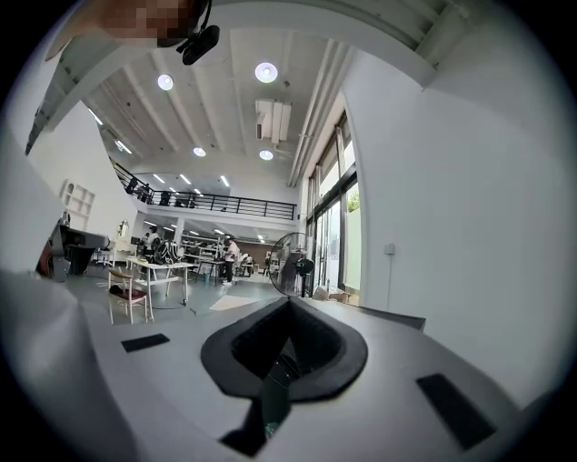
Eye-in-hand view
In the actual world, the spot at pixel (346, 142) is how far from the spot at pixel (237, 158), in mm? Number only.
5828
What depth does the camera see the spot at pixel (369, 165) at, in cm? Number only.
134.3
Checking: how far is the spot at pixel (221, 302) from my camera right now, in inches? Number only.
103.9
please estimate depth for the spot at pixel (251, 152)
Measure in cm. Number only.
605.2
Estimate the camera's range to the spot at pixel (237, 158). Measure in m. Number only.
6.511
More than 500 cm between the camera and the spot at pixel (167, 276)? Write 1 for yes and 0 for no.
0
